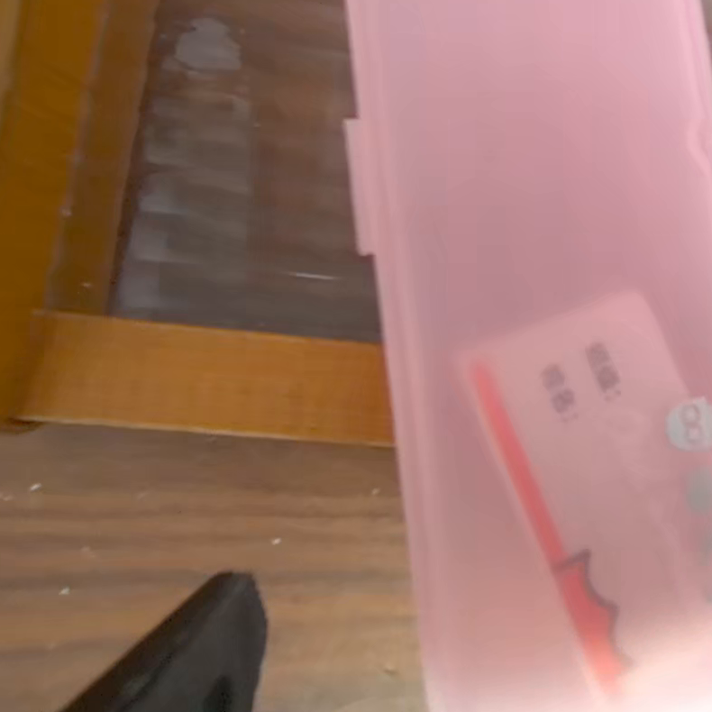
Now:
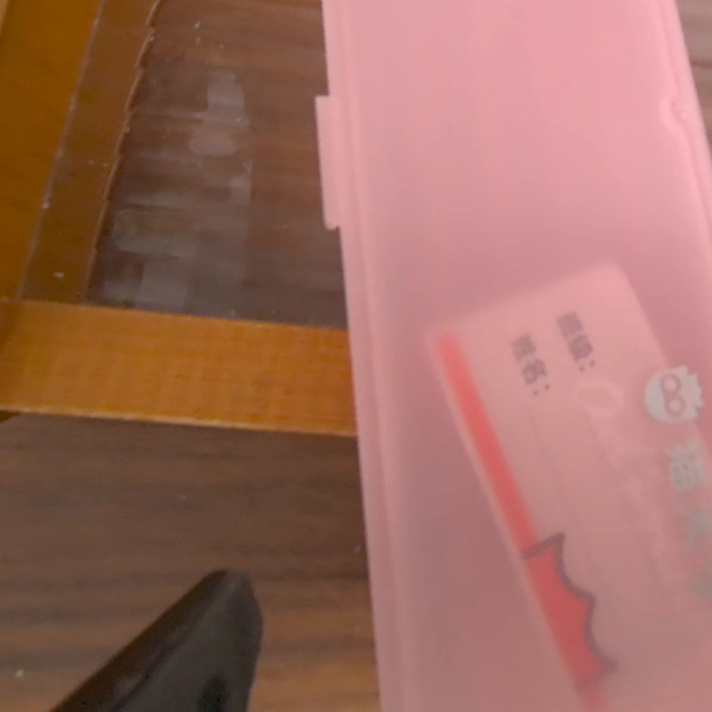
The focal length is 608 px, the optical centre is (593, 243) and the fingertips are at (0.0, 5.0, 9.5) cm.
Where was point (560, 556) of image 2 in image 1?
[587, 570]
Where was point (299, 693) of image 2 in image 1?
[321, 617]
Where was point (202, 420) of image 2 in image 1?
[238, 431]
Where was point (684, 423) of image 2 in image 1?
[702, 450]
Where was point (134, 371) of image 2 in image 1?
[169, 384]
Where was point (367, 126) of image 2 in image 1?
[397, 152]
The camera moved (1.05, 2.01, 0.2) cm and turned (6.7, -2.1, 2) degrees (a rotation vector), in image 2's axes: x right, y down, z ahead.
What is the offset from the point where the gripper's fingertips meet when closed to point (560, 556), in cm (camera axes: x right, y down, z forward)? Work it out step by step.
Match in image 1: (587, 570)
Lens distortion: small
With the camera's turn undone = (587, 570) rotated by (-6.7, 2.1, -2) degrees = (623, 668)
Disparity in y = 668 − 556 = 112 px
Pixels from centre = 668 − 243 = 425 px
Depth = (focal length × move down − pixels from centre × move ahead) / disparity = (608 × 2.01 − 425 × 0.2) / 112 = (1222.08 − 85) / 112 = 1137.08 / 112 = 10.2 cm
Right of the camera ≈ -0.5 cm
Down from the camera ≈ 4.9 cm
From the fingertips = (right, down, depth) − fingertips = (-0.5, 4.9, 10.2) − (0.0, 5.0, 9.5) = (-0.5, -0.1, 0.7) cm
Would closing now pinch that exact spot? maybe
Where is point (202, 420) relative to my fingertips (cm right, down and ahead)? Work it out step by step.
Match in image 1: (238, 431)
Lens distortion: small
With the camera's turn undone = (238, 431) rotated by (-6.7, 2.1, -2) degrees = (260, 520)
Disparity in y = 520 − 420 = 100 px
Pixels from centre = 520 − 243 = 277 px
Depth = (focal length × move down − pixels from centre × move ahead) / disparity = (608 × 2.01 − 277 × 0.2) / 100 = (1222.08 − 55.4) / 100 = 1166.68 / 100 = 11.7 cm
Right of the camera ≈ -7.6 cm
Down from the camera ≈ 3.1 cm
From the fingertips = (right, down, depth) − fingertips = (-7.6, 3.1, 11.7) − (0.0, 5.0, 9.5) = (-7.6, -1.9, 2.2) cm
Would closing now pinch that exact spot? no
